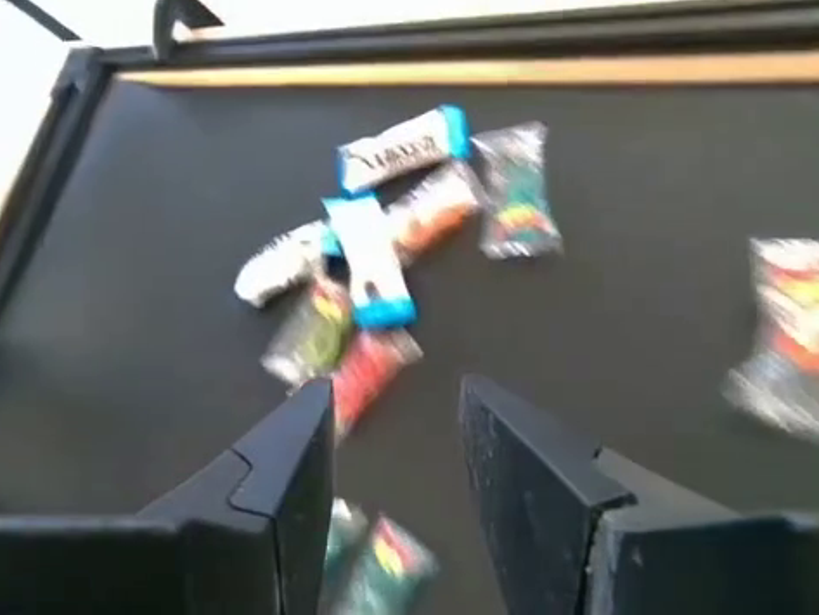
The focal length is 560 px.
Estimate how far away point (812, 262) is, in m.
0.229
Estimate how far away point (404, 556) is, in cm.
28.0
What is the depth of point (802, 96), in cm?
25.6
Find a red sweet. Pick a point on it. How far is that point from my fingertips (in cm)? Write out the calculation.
Where the fingertips would meet: at (406, 399), depth ≈ 10.9 cm
Red sweet: at (802, 330), depth ≈ 22.4 cm
Ahead = object depth - fingertip depth = 22.4 - 10.9 = 11.5 cm
Right of the fingertips ≈ 17.2 cm
Down from the fingertips ≈ -0.8 cm
Total distance = √(ahead² + right² + down²) = √(11.5² + 17.2² + (-0.8)²) = 20.7 cm
